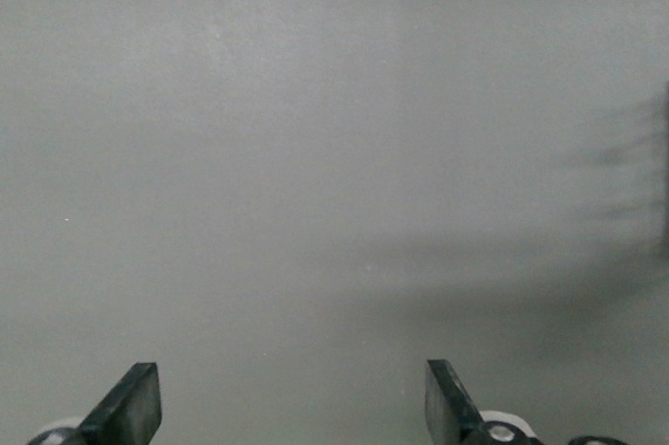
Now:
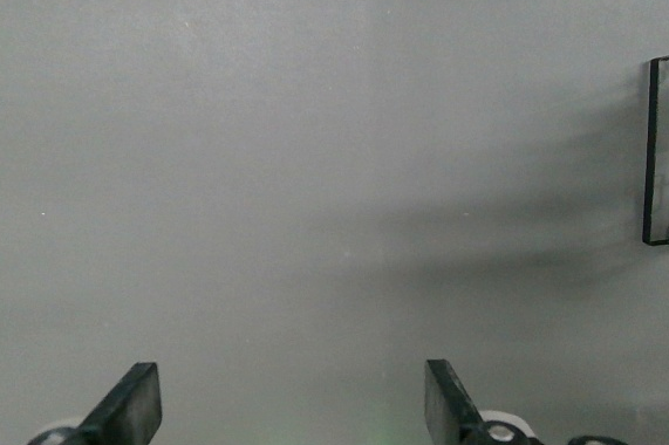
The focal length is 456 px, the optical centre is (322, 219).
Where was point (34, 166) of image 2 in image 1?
[60, 172]
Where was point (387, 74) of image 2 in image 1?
[413, 88]
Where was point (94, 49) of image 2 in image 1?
[125, 58]
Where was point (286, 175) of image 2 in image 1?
[310, 186]
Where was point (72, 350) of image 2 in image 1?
[86, 359]
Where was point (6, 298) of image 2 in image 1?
[24, 303]
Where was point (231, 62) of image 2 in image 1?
[259, 73]
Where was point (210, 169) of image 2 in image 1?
[234, 178]
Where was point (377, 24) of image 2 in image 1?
[405, 38]
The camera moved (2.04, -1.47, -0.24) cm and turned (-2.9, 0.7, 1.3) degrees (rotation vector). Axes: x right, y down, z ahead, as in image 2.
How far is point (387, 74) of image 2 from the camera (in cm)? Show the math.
Same point in image 1: (413, 88)
Lens distortion: small
With the camera's turn undone = (413, 88) rotated by (2.9, -0.7, -1.3) degrees = (405, 61)
Shift in x = 405 - 387 = 18 px
Pixels from centre = 405 - 322 = 83 px
Depth = (focal length * move right - pixels from centre * move ahead) / shift = (456 * 2.04 - 83 * (-0.24)) / 18 = (930.24 - (-19.92)) / 18 = 950.16 / 18 = 52.8 cm
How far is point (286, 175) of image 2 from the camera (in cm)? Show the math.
Same point in image 1: (310, 186)
Lens distortion: small
With the camera's turn undone = (310, 186) rotated by (2.9, -0.7, -1.3) degrees = (303, 163)
Shift in x = 303 - 286 = 17 px
Pixels from centre = 303 - 322 = -19 px
Depth = (focal length * move right - pixels from centre * move ahead) / shift = (456 * 2.04 - (-19) * (-0.24)) / 17 = (930.24 - 4.56) / 17 = 925.68 / 17 = 54.5 cm
